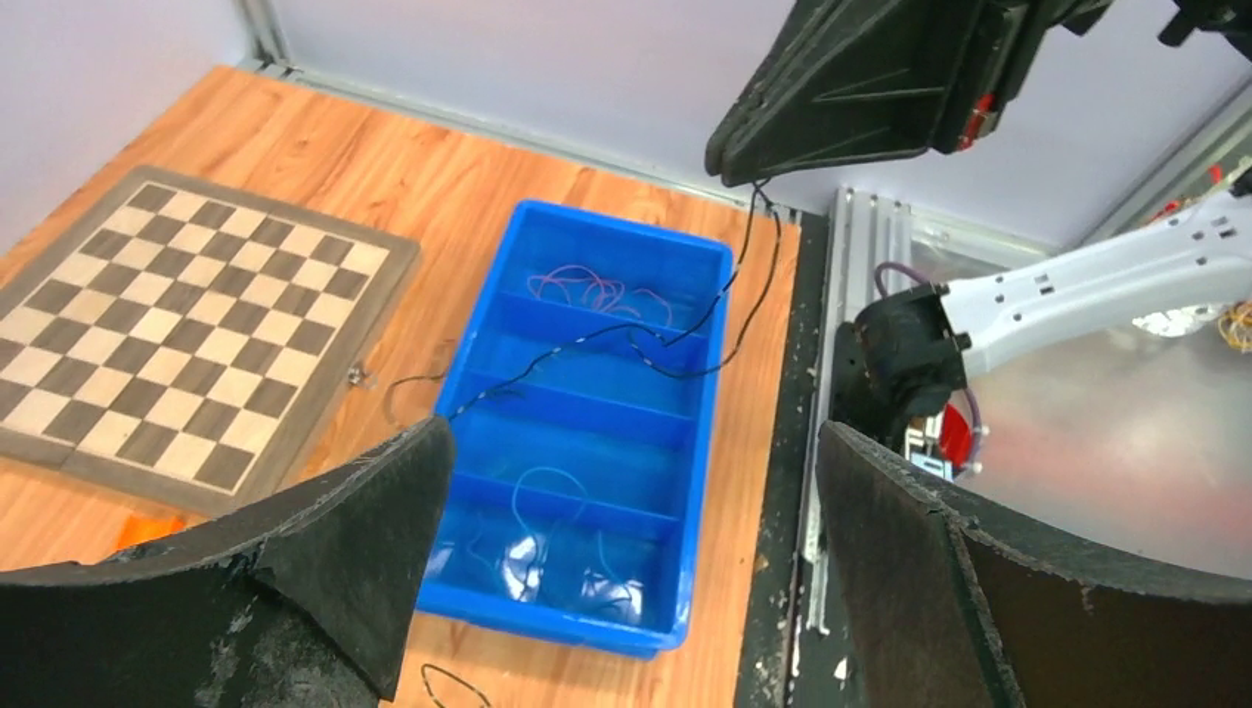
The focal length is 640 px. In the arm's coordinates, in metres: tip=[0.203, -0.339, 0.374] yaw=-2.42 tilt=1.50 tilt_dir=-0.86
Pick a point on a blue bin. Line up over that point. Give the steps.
Blue bin: pixel (563, 556)
Going straight down, the gripper lands at: (583, 680)
Gap right in the picture ≈ -0.020 m
Gap up in the picture ≈ 0.084 m
Picture right, in the arm's axes = (cos(yaw), sin(yaw)) = (cos(-2.42), sin(-2.42)) = (-0.751, -0.661)
Picture up, in the arm's axes = (-sin(yaw), cos(yaw)) = (0.661, -0.751)
Move = gap right · picture right + gap up · picture up = -0.020 · (-0.751, -0.661) + 0.084 · (0.661, -0.751) = (0.071, -0.050) m
Goal = tip + move = (0.203, -0.339) + (0.071, -0.050) = (0.274, -0.389) m
Length of the move = √(0.071² + (-0.050)²) = 0.087 m
Lined up before moving (within 0.02 m)? 0.087 ≥ 0.02, so no
